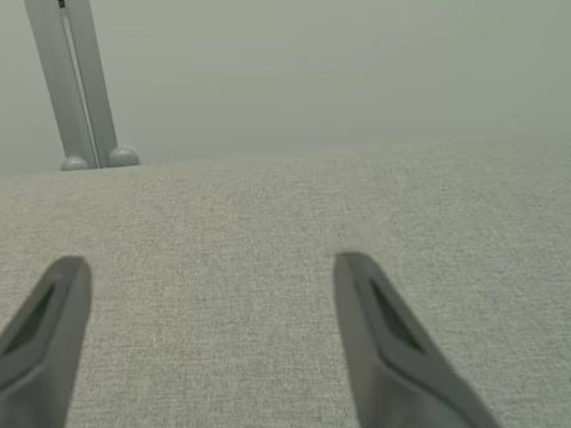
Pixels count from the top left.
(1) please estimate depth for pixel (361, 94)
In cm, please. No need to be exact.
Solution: 80 centimeters, roughly.
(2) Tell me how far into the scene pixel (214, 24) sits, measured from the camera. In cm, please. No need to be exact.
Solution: 74 centimeters or so.
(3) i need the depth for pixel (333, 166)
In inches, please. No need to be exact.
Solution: Depth: 18 inches.
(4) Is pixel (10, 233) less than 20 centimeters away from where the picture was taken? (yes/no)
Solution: no
